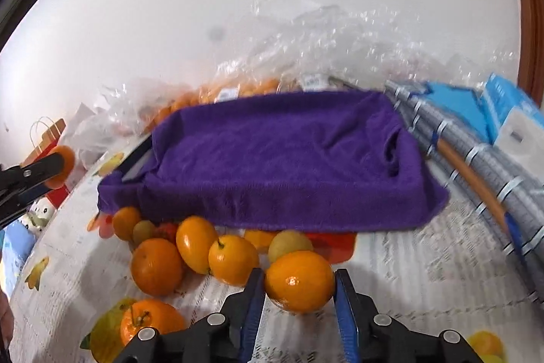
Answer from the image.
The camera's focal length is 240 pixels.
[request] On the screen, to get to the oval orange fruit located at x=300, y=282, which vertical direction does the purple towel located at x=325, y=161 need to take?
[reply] down
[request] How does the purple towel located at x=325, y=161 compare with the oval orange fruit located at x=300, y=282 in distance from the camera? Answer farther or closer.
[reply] farther
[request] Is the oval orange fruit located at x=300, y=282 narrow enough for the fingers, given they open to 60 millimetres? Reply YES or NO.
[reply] YES
